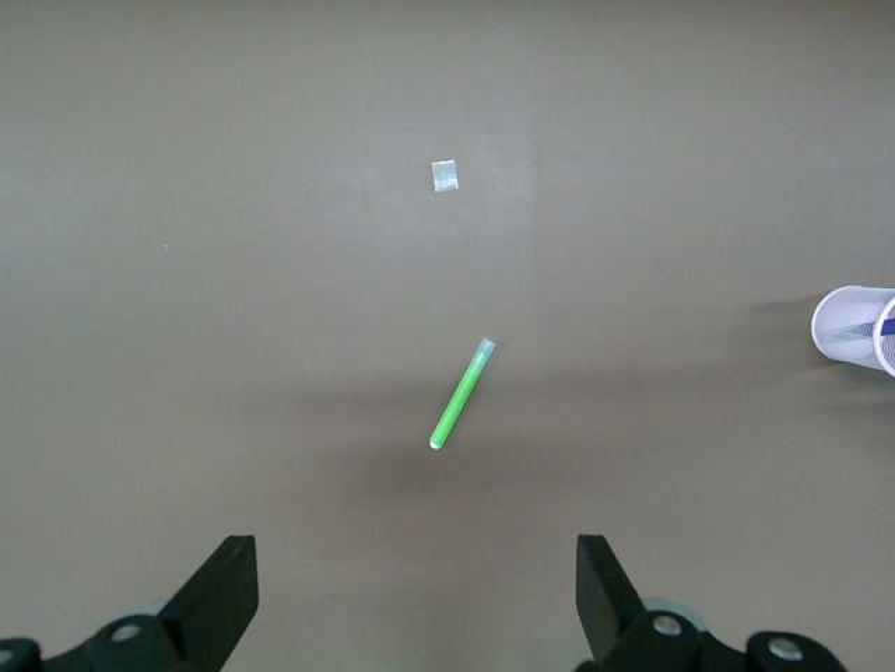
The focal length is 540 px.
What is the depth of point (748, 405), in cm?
58.9
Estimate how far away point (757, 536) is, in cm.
61.0
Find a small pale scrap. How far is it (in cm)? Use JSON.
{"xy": [442, 168], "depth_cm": 55.6}
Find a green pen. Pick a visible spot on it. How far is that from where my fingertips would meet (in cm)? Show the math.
Where the fingertips would meet: at (417, 547), depth ≈ 16.4 cm
Green pen: at (467, 384), depth ≈ 57.8 cm
Forward = object depth − fingertip depth = 57.8 − 16.4 = 41.4 cm
Right of the fingertips ≈ 2.7 cm
Down from the fingertips ≈ -1.7 cm
Straight-line distance = √(forward² + right² + down²) = √(41.4² + 2.7² + (-1.7)²) = 41.5 cm
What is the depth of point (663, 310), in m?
0.575
